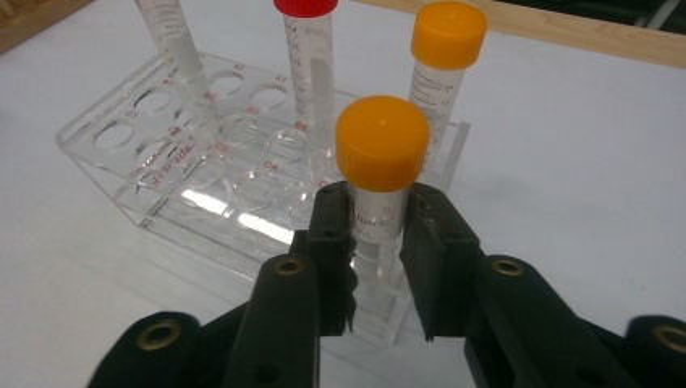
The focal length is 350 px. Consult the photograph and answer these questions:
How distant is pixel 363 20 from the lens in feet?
1.068

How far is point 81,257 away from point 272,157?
0.443 ft

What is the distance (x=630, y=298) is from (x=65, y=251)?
29.8cm

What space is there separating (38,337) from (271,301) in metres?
0.178

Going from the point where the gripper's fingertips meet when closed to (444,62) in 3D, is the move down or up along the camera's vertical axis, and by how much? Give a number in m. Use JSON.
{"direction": "up", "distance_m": 0.045}

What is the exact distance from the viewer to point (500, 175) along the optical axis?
0.219 metres

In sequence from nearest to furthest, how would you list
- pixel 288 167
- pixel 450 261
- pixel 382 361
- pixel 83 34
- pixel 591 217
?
pixel 450 261
pixel 288 167
pixel 382 361
pixel 591 217
pixel 83 34

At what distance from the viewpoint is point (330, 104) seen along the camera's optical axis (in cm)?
14.7

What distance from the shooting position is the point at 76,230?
201mm

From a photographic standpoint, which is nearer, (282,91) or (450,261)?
(450,261)

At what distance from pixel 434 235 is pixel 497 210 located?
14.6 centimetres

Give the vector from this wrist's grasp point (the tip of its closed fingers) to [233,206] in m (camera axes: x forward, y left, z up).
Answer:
(0.015, 0.048, 0.002)

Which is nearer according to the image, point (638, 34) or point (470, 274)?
point (470, 274)

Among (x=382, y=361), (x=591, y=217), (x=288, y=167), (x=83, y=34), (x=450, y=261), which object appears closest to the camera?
(x=450, y=261)

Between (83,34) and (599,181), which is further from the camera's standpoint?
(83,34)

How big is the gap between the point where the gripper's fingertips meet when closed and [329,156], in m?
0.038

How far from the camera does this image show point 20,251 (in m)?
0.194

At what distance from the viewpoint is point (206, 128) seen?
5.92 inches

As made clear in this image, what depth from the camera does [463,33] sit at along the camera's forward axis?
9.8cm

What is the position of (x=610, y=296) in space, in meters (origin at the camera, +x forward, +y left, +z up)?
(0.174, -0.134, -0.052)

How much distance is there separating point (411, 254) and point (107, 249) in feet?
0.595

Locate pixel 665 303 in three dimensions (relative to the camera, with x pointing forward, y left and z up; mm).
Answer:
(172, -159, -54)

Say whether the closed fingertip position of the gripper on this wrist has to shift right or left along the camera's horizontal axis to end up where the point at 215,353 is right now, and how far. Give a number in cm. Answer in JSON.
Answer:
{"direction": "left", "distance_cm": 3.2}

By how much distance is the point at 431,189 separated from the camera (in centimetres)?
9.4

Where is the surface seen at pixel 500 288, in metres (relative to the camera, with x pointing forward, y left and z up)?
(0.064, -0.029, -0.017)

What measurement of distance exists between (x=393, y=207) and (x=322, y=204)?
18 mm

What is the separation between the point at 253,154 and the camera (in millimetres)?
142
